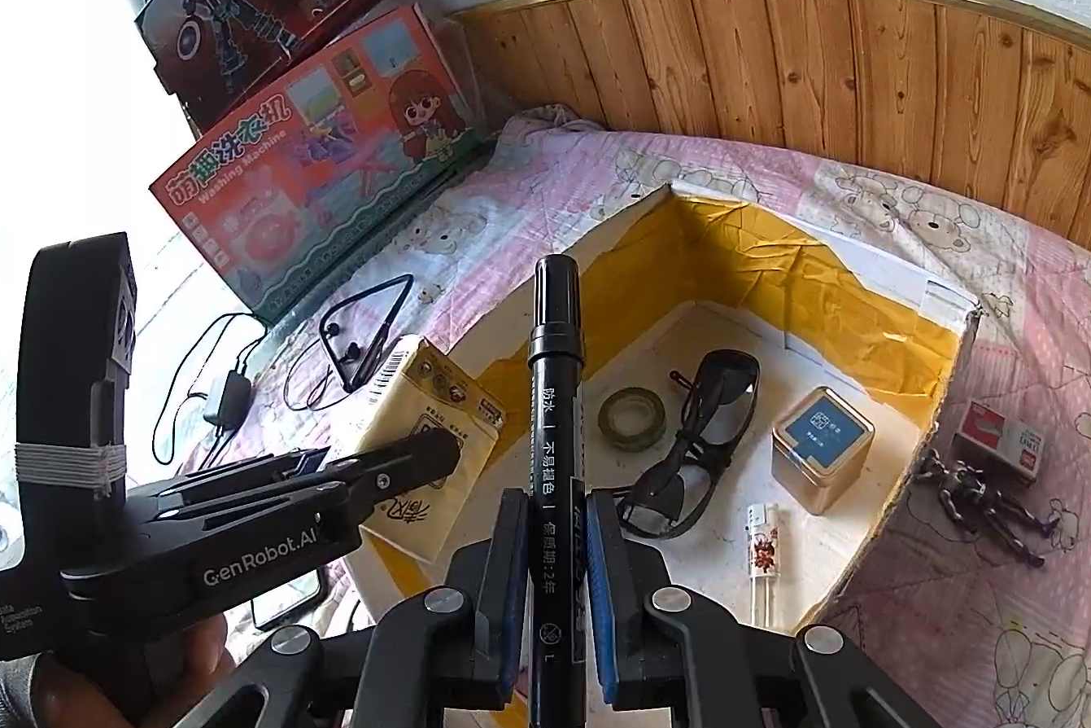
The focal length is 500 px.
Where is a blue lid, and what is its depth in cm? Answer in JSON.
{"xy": [823, 445], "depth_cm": 24.2}
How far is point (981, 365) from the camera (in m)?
0.273
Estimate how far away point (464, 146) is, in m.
0.774
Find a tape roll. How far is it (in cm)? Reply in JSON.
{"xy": [634, 417], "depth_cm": 34.7}
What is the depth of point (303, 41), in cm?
53.9
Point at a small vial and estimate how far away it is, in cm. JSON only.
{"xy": [764, 543], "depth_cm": 25.8}
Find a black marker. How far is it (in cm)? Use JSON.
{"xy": [555, 498], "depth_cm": 11.5}
